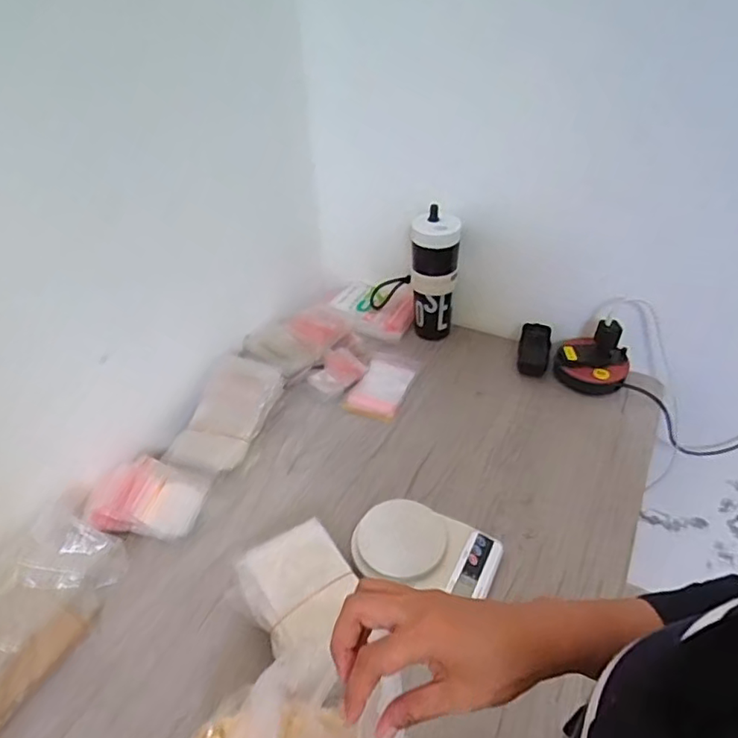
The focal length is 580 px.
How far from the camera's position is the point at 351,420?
0.953 metres

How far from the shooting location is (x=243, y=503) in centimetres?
85.8

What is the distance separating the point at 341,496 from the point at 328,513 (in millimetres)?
34

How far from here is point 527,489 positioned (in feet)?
2.778

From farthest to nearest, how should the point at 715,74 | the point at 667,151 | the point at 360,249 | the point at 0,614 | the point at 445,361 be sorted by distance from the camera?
the point at 360,249 → the point at 445,361 → the point at 667,151 → the point at 0,614 → the point at 715,74

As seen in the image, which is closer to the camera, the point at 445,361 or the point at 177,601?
the point at 177,601

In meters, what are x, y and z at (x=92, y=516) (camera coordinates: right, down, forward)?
(-0.374, 0.199, 0.782)

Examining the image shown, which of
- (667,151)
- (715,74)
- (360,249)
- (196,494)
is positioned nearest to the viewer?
(715,74)

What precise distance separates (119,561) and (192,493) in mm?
137

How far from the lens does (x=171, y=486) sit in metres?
0.829

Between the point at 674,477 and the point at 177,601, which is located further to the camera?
the point at 674,477

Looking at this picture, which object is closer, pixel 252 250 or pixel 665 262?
pixel 665 262

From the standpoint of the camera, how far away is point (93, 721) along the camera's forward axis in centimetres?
63.0

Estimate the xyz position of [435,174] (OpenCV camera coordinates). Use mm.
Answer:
(112, -325, 970)

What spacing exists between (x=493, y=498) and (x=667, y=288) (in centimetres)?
46.7

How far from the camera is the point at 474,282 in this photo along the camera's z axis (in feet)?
3.538

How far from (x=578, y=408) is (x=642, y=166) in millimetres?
388

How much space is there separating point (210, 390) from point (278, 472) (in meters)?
0.169

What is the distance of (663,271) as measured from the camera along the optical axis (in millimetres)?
931

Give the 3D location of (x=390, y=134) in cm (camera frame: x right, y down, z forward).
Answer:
(3.5, -39.0, 96.2)

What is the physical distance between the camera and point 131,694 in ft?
2.126

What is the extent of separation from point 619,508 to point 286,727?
21.20 inches

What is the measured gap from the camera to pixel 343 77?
0.928m
